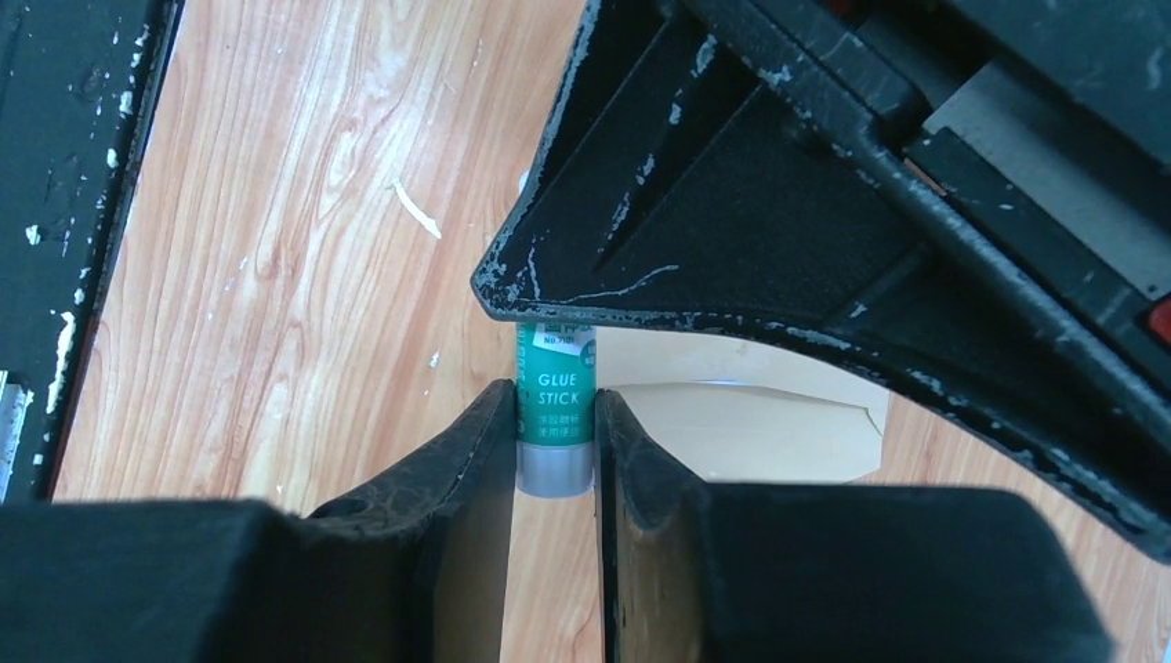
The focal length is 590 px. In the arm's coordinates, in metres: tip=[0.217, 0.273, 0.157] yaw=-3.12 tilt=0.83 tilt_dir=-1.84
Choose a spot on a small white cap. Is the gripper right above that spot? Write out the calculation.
Small white cap: pixel (554, 468)
Spot straight below the gripper: (555, 399)
Offset right in the image ≈ -0.003 m
Offset up in the image ≈ -0.013 m
Image right, in the arm's axes = (cos(yaw), sin(yaw)) = (cos(-3.12), sin(-3.12)) = (-1.000, -0.022)
Image up, in the arm's axes = (-sin(yaw), cos(yaw)) = (0.022, -1.000)
Move = offset right * image right + offset up * image up = -0.003 * (-1.000, -0.022) + (-0.013) * (0.022, -1.000) = (0.003, 0.013) m
Target = tip + move = (0.217, 0.273) + (0.003, 0.013) = (0.220, 0.286) m
Distance to move = sqrt(0.003^2 + 0.013^2) = 0.013 m
Lined up (within 0.02 m)? 0.013 < 0.02, so yes
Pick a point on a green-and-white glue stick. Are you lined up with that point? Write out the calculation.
Green-and-white glue stick: pixel (554, 346)
Spot straight below the gripper: (555, 399)
Offset right in the image ≈ -0.004 m
Offset up in the image ≈ 0.016 m
Image right, in the arm's axes = (cos(yaw), sin(yaw)) = (cos(-3.12), sin(-3.12)) = (-1.000, -0.022)
Image up, in the arm's axes = (-sin(yaw), cos(yaw)) = (0.022, -1.000)
Move = offset right * image right + offset up * image up = -0.004 * (-1.000, -0.022) + 0.016 * (0.022, -1.000) = (0.004, -0.016) m
Target = tip + move = (0.217, 0.273) + (0.004, -0.016) = (0.221, 0.257) m
Distance to move = sqrt(0.004^2 + (-0.016)^2) = 0.016 m
Lined up (within 0.02 m)? 0.016 < 0.02, so yes
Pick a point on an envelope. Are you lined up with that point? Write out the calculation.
Envelope: pixel (762, 415)
Spot straight below the gripper: (555, 399)
Offset right in the image ≈ 0.153 m
Offset up in the image ≈ -0.047 m
Image right, in the arm's axes = (cos(yaw), sin(yaw)) = (cos(-3.12), sin(-3.12)) = (-1.000, -0.022)
Image up, in the arm's axes = (-sin(yaw), cos(yaw)) = (0.022, -1.000)
Move = offset right * image right + offset up * image up = 0.153 * (-1.000, -0.022) + (-0.047) * (0.022, -1.000) = (-0.154, 0.044) m
Target = tip + move = (0.217, 0.273) + (-0.154, 0.044) = (0.063, 0.317) m
Distance to move = sqrt((-0.154)^2 + 0.044^2) = 0.160 m
Lined up (within 0.02 m)? 0.160 >= 0.02, so no
